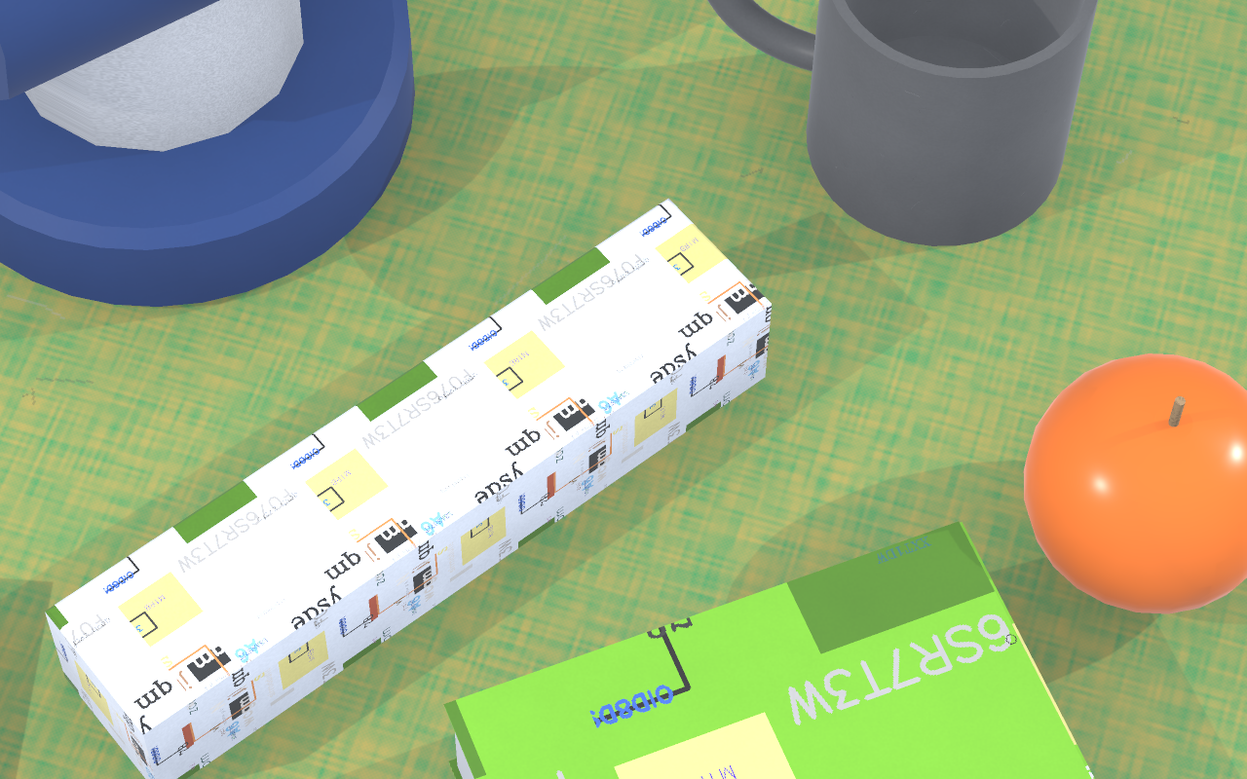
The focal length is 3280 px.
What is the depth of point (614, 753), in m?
0.765
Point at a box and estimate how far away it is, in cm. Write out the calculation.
Location: (410, 495)
Opposite edges: (92, 710), (744, 276)
Size in pixels = √((744 - 92)² + (710 - 276)²) = 783 px
Real size ≈ 19.4 cm
Distance from the camera = focal length · real size / size in pixels = 3280 · 19.4 / 783 = 81.3 cm
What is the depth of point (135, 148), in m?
0.849
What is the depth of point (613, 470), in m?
0.834
